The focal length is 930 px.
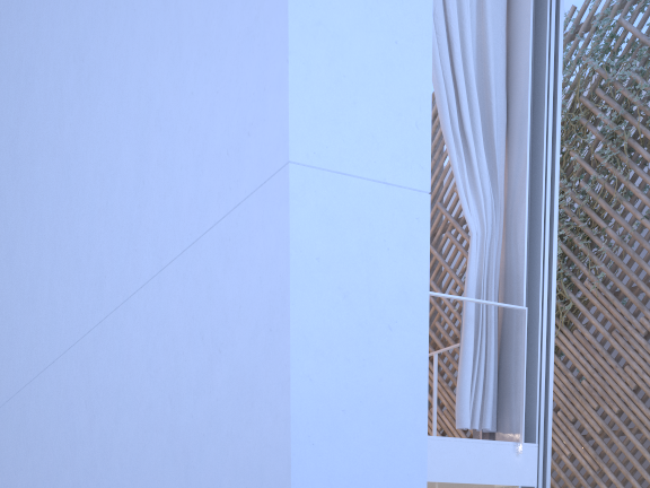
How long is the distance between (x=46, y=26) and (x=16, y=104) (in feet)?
1.12

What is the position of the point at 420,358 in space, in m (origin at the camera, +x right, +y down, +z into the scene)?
(0.12, 0.13, 1.21)

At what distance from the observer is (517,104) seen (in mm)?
4074

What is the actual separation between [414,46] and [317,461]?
500mm

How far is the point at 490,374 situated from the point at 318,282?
8.89 feet

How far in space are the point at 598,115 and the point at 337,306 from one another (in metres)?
5.07

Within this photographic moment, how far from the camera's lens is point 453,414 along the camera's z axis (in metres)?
6.61

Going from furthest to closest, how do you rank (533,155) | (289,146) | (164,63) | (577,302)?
1. (577,302)
2. (533,155)
3. (164,63)
4. (289,146)

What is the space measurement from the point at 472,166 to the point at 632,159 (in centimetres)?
230

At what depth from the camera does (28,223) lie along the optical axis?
245 cm

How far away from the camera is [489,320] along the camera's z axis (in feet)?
12.6

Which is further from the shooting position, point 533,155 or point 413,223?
point 533,155

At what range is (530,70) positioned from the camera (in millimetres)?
4054

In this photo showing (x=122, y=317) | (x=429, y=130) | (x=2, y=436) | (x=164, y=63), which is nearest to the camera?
(x=429, y=130)

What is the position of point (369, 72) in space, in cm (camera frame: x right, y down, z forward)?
(5, -18, 127)

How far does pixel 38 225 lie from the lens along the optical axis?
2.35 m

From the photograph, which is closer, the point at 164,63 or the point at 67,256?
the point at 164,63

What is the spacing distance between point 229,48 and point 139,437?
23.2 inches

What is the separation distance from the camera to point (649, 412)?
17.4ft

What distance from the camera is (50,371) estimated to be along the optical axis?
2196mm

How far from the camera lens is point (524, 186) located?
394cm

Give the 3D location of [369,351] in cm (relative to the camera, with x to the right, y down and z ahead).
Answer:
(5, 12, 117)

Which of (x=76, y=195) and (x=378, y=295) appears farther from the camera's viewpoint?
(x=76, y=195)
